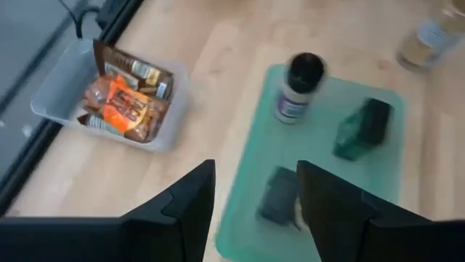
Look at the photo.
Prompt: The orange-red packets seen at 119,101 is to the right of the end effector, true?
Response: no

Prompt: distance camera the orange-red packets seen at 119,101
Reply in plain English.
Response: From where the picture was taken, the orange-red packets seen at 119,101 is about 34.5 centimetres away.

